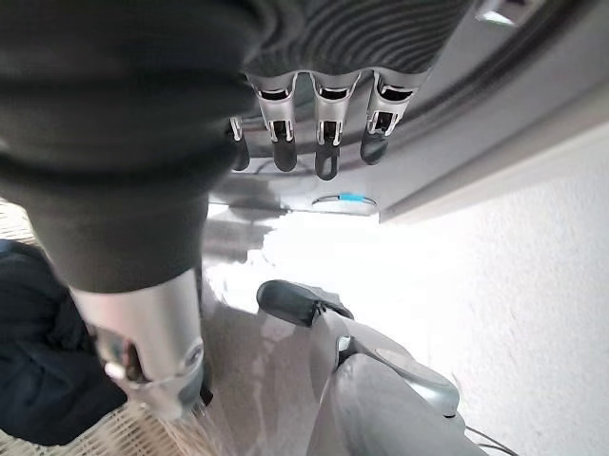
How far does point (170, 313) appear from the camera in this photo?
0.10 meters

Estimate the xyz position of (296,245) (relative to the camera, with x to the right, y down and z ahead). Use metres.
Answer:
(0.012, 0.007, 0.609)

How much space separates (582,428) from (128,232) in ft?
2.93

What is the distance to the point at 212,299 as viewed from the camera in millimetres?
607

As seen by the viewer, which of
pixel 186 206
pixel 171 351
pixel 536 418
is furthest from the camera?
pixel 536 418

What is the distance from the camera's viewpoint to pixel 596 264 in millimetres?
617

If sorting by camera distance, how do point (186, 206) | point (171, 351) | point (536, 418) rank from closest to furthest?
point (186, 206) < point (171, 351) < point (536, 418)

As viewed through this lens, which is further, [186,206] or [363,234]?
[363,234]

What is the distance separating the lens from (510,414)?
1.926 feet

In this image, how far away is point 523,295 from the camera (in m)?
0.60

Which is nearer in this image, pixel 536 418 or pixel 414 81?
pixel 414 81

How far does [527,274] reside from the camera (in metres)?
0.61

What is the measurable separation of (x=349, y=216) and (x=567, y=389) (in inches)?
21.79

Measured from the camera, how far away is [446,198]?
0.37 meters

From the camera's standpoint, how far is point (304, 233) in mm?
611

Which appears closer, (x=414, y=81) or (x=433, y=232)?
(x=414, y=81)

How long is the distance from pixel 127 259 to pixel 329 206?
50.9 cm

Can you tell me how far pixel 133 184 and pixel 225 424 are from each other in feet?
2.14

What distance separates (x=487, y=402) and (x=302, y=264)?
450 mm

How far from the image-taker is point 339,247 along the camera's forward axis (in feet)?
1.99

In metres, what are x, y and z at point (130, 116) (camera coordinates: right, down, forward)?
(-0.027, -0.021, 0.051)

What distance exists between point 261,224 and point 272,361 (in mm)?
275

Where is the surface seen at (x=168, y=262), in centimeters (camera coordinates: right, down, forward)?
(-3.2, 0.5, 7.9)
